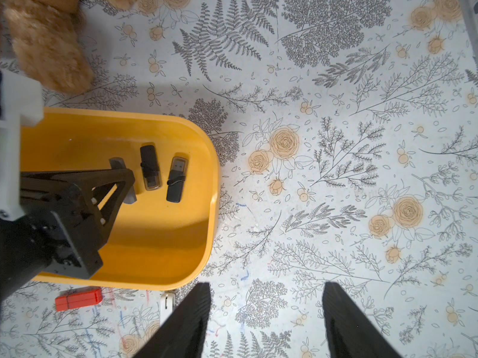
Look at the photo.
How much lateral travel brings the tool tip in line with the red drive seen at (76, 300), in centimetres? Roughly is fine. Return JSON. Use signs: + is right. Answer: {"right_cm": -25}
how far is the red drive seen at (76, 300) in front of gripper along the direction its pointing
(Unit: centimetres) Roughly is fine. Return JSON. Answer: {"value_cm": 10}
